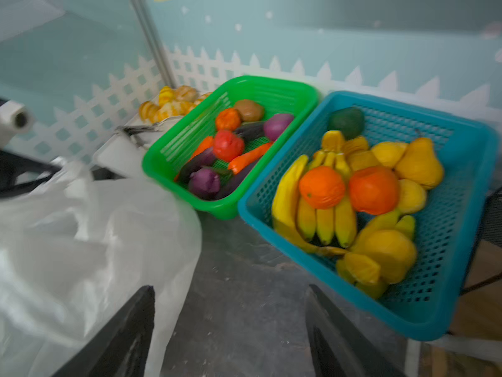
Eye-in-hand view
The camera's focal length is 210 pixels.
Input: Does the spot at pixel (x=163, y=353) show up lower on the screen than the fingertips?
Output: Yes
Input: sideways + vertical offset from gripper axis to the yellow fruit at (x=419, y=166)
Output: Right 32.7 cm, then down 5.4 cm
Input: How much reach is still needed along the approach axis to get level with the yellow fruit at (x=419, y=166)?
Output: 26.3 cm
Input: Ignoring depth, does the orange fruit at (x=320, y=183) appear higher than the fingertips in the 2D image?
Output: Yes
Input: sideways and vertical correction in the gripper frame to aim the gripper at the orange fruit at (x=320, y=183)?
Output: Right 15.2 cm, then down 7.0 cm
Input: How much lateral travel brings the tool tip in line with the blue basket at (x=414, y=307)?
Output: Right 21.6 cm
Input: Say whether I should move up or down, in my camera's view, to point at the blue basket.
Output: Down
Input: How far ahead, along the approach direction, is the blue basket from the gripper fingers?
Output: 9.1 cm
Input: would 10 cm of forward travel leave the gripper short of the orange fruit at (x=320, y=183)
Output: Yes
